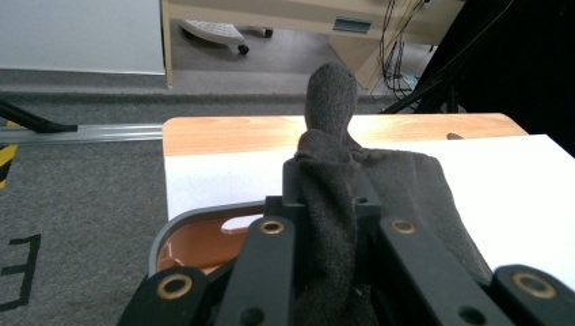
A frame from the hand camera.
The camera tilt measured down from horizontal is 45 deg.
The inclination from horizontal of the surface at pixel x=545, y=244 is 0 deg.
